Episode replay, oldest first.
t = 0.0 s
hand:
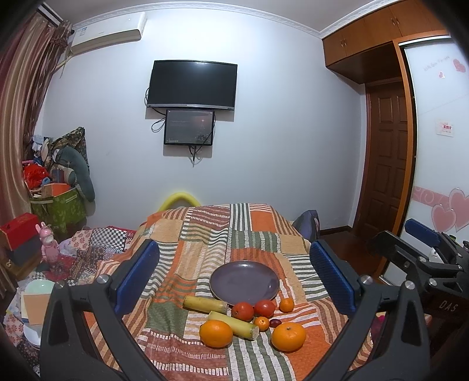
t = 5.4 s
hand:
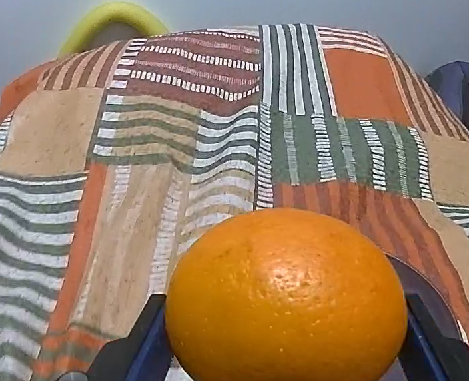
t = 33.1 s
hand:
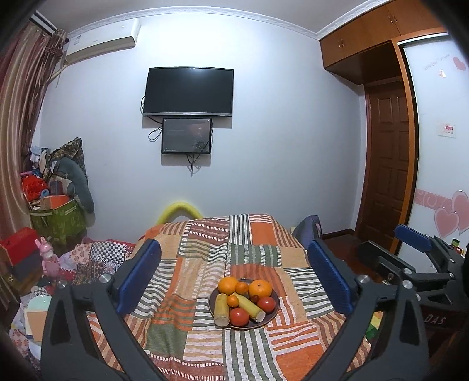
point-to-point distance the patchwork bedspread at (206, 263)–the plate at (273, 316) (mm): 325
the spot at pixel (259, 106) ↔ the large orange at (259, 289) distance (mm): 1480
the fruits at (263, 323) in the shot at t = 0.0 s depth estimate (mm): 303
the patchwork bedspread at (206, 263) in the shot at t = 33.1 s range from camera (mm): 615
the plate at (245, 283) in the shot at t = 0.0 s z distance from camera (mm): 473
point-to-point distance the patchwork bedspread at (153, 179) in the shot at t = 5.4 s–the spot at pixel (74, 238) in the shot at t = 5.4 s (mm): 100
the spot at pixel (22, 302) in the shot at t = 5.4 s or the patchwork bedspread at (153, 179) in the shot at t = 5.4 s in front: spot at pixel (22, 302) in the shot at t = 5.4 s
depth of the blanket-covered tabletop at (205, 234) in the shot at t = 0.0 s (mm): 701
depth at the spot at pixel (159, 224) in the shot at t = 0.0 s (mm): 704
